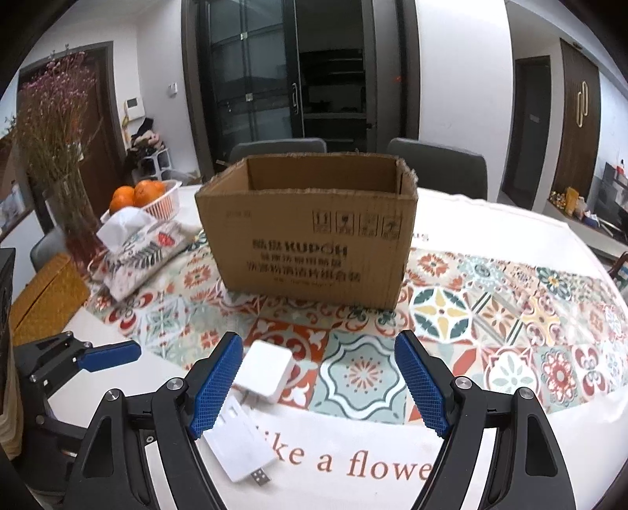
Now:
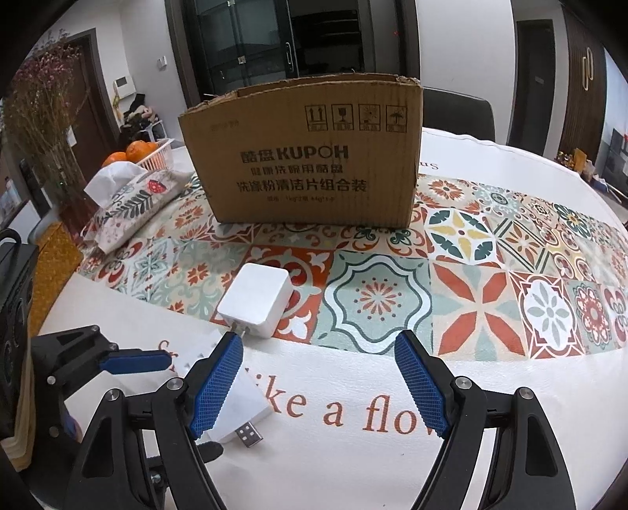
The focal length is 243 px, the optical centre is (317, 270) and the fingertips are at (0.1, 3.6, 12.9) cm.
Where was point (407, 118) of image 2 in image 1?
[401, 227]
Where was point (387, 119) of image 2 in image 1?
[383, 227]
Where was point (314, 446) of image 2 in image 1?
[310, 485]
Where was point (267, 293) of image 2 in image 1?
[275, 371]
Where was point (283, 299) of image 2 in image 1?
[287, 373]
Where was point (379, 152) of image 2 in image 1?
[373, 253]
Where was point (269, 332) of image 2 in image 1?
[275, 399]
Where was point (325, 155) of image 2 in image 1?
[327, 251]
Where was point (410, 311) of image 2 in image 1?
[389, 386]
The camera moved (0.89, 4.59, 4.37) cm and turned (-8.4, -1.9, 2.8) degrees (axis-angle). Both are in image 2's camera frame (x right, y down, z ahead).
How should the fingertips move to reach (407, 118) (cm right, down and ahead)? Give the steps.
In image 1: (401, 227)
Lens distortion: too large to triangulate
Depth ~ 15.3 cm
Right of the camera ~ 7.0 cm
Down from the camera ~ -11.9 cm
Offset = (right, down, depth) - fingertips = (7.0, -11.9, 15.3) - (0.1, 3.6, 12.9) = (6.9, -15.5, 2.4) cm
Between the fingers? no
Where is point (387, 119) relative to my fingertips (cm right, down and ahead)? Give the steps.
In image 1: (383, 227)
Lens distortion: too large to triangulate
Depth ~ 15.7 cm
Right of the camera ~ 5.5 cm
Down from the camera ~ -11.8 cm
Offset = (right, down, depth) - fingertips = (5.5, -11.8, 15.7) - (0.1, 3.6, 12.9) = (5.4, -15.4, 2.8) cm
Between the fingers? no
